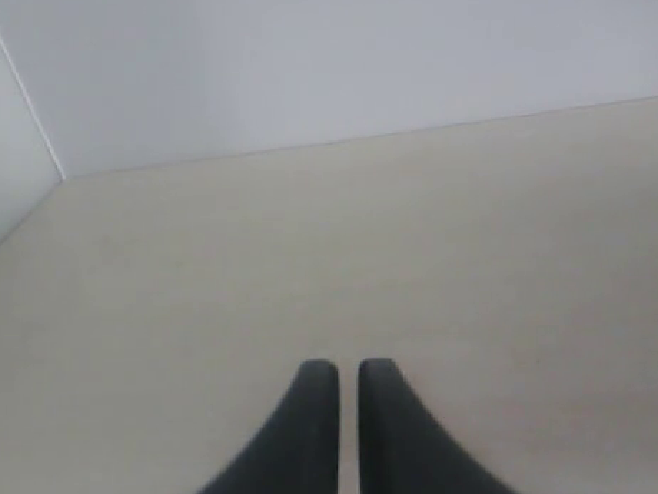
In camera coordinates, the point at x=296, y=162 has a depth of 65cm.
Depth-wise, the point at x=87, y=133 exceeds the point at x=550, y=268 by 26cm.
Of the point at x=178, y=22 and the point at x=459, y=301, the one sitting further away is the point at x=178, y=22.
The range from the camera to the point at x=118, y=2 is 62cm.
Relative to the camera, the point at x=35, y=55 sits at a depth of 66cm.
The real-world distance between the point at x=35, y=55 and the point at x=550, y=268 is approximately 50cm.
